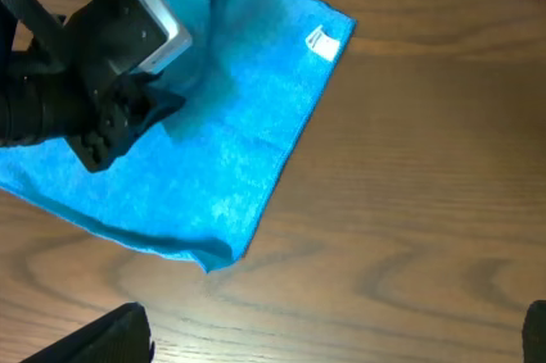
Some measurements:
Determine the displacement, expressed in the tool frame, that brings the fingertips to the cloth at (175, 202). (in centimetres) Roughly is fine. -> 15 centimetres left / 11 centimetres down / 27 centimetres forward
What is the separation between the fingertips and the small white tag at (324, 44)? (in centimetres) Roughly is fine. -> 34 centimetres
